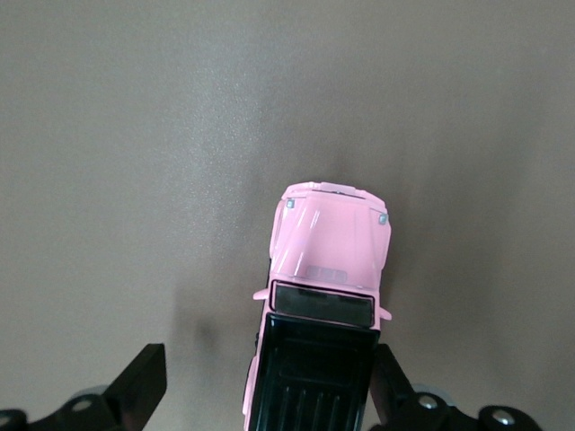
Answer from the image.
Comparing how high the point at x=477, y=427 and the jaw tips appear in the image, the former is lower.
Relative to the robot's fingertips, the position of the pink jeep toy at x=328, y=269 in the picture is higher.
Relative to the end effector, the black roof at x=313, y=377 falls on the right.
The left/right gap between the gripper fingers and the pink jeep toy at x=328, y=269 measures 2.6 centimetres right.
